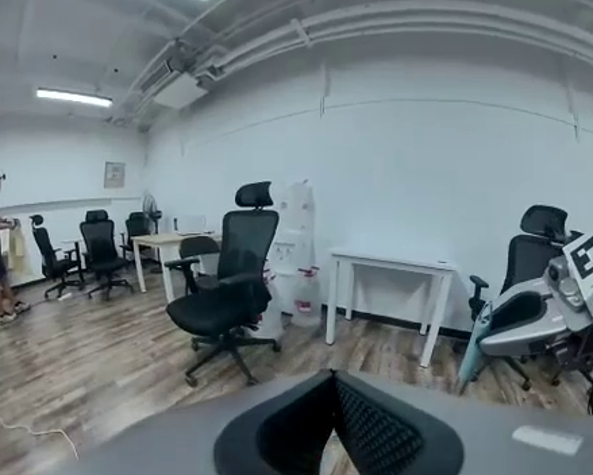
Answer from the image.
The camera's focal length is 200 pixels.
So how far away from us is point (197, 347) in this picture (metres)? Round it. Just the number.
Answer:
1.4
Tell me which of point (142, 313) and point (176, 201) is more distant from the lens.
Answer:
point (176, 201)
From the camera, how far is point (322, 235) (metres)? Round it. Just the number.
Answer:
2.1
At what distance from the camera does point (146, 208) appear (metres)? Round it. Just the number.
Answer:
3.5
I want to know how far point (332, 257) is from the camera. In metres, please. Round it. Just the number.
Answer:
1.4
